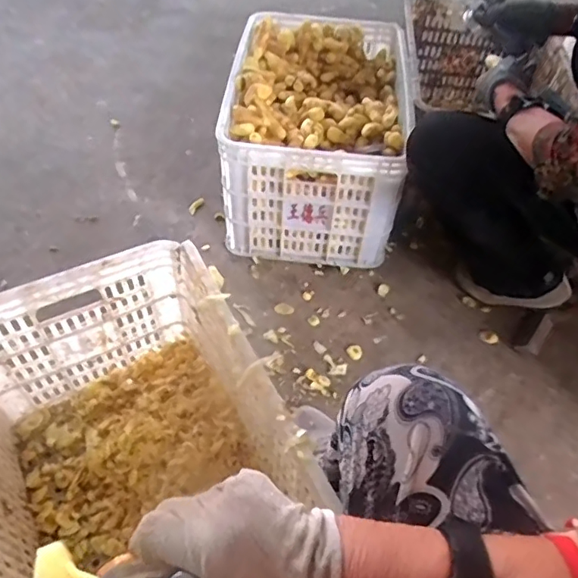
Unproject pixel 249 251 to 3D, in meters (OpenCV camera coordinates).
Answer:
(-0.083, -0.080, 1.140)

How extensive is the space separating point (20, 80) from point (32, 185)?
428 millimetres

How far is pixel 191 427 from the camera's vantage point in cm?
84.1

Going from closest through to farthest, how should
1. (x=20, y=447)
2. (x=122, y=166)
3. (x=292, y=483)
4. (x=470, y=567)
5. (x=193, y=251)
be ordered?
(x=470, y=567) → (x=292, y=483) → (x=193, y=251) → (x=20, y=447) → (x=122, y=166)

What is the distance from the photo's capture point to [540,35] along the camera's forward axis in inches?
35.50

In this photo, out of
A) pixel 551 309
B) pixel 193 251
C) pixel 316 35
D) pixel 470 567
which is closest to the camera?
pixel 470 567

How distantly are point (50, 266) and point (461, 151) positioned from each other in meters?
0.848

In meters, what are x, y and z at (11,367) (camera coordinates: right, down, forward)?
(-0.419, 0.119, 0.821)

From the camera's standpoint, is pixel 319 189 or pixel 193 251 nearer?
pixel 193 251

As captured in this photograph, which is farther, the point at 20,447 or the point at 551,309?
the point at 551,309

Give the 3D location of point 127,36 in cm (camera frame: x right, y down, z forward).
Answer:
(-46.7, -73.0, 157.3)

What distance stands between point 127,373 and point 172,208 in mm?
425

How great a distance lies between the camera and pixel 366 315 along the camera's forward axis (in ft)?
3.507

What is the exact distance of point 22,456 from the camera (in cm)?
88.4

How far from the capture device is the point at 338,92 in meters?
1.137

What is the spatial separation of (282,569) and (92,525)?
0.637 meters

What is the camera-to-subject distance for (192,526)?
288 millimetres

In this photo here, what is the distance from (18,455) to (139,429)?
20.1 centimetres

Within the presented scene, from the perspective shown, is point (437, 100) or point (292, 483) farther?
point (437, 100)

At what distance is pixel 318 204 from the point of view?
3.366 feet

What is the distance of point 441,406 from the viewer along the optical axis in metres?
0.425

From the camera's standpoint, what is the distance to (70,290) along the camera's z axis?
0.763 metres

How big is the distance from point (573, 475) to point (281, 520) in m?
0.740
